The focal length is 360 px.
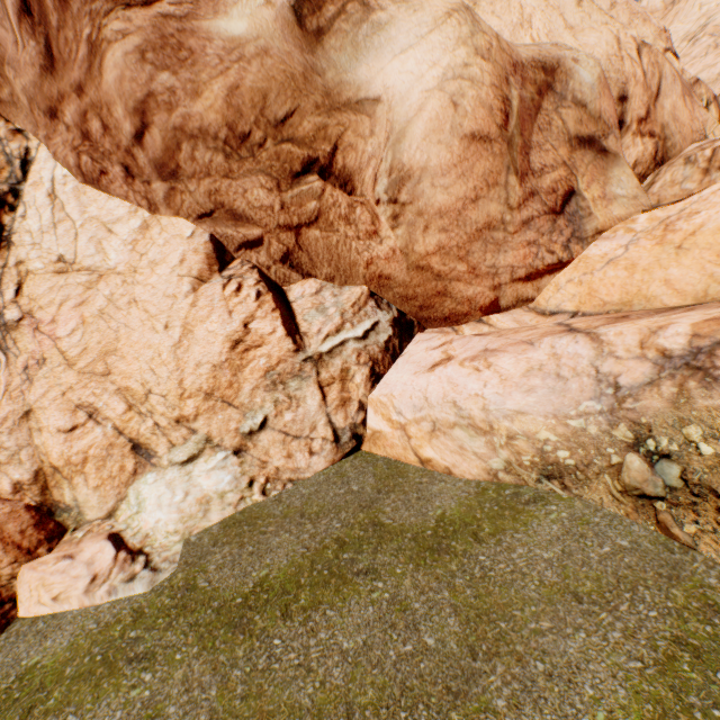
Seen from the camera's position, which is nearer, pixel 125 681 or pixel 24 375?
pixel 125 681

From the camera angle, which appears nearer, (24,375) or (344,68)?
(24,375)

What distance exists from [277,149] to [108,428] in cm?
715

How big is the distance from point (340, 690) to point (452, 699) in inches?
47.6

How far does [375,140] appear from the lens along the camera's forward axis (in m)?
8.52

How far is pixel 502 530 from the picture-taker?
5707 mm

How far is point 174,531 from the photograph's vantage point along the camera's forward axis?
6.46 metres

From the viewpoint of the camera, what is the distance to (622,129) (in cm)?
1123

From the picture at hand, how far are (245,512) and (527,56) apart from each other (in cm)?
1230

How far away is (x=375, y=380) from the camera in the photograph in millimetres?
8578

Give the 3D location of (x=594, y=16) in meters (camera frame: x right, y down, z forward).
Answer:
(7.96, -11.67, 12.22)

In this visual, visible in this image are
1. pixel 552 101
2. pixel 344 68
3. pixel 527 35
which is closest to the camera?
pixel 344 68

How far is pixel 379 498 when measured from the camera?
6.77 m

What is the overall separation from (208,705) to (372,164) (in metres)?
9.74

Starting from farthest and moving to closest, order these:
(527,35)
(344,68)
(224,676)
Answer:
(527,35) → (344,68) → (224,676)

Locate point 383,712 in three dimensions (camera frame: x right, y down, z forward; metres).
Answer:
(0.24, 3.66, 3.74)

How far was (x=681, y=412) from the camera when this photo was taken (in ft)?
15.1

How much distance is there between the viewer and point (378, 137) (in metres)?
8.50

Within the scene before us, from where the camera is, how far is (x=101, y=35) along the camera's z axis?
8.09 meters

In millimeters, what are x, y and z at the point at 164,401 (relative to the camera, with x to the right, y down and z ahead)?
(-4141, 871, 7637)

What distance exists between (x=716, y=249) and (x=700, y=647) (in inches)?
267

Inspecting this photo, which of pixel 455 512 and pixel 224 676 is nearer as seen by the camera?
pixel 224 676

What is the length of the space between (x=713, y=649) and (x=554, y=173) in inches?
371
